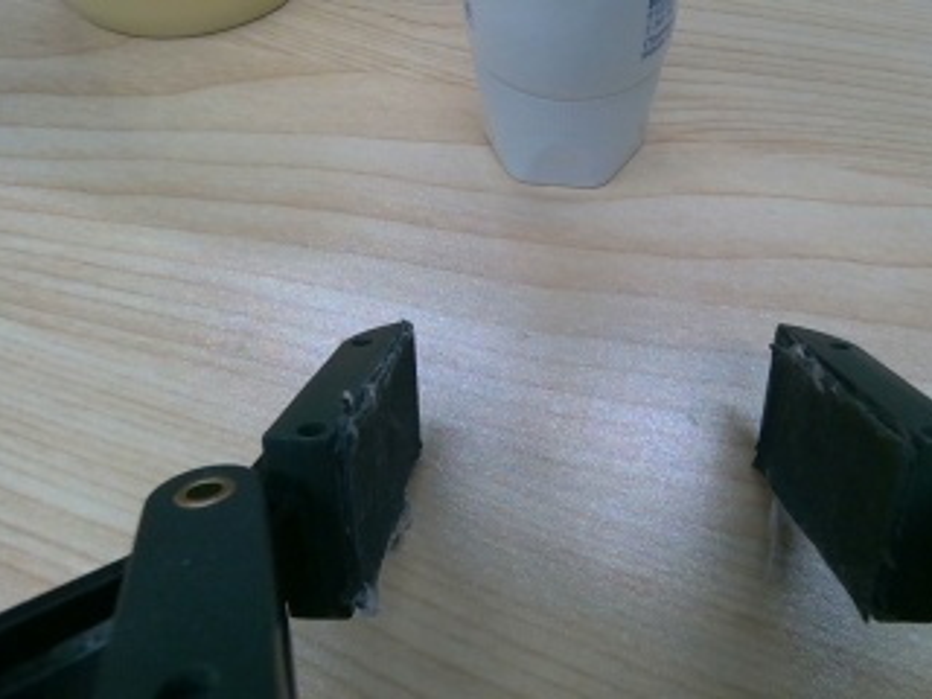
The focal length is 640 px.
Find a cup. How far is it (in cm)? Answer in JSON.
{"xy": [569, 53], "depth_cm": 10.6}
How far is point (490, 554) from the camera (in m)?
0.10
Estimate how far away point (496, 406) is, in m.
0.11
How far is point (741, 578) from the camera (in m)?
0.10
